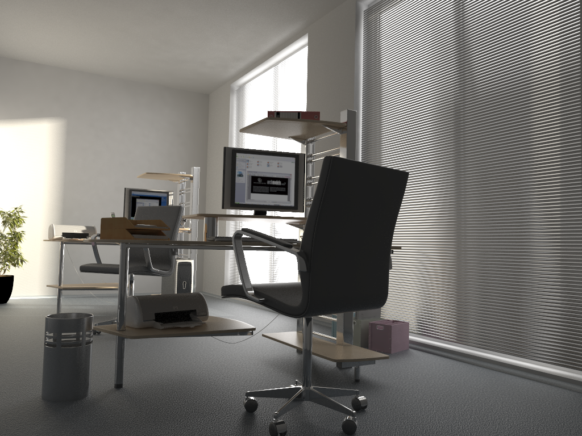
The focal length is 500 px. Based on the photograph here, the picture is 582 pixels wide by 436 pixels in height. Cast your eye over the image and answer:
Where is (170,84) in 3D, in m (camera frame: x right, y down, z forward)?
(-1.71, -1.91, 7.17)

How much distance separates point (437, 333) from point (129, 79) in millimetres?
5479

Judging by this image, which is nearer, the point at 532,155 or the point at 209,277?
the point at 532,155

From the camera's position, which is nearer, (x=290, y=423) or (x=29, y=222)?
(x=290, y=423)

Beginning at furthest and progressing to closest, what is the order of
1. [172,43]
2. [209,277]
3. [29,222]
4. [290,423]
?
[209,277]
[29,222]
[172,43]
[290,423]

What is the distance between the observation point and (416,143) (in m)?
3.86

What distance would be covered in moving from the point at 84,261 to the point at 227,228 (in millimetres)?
1908

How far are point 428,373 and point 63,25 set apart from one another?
4952mm

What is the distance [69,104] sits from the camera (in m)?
6.62

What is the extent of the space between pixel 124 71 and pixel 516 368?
5.85m

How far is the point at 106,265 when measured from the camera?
3829mm

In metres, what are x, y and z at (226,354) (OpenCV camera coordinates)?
(-0.42, 0.90, 3.31)

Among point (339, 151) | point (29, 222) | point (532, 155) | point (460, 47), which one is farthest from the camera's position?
point (29, 222)

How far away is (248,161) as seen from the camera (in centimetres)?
306

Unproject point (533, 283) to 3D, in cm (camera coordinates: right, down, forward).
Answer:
(142, 38, 296)

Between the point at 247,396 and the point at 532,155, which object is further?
the point at 532,155

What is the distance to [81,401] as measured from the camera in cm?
227

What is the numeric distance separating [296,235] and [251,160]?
2318mm

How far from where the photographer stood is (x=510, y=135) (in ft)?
10.3

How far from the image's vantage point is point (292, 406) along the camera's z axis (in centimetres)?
203

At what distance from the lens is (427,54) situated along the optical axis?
379 cm

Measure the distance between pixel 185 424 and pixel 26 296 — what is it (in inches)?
202

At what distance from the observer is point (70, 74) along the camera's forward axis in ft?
21.8
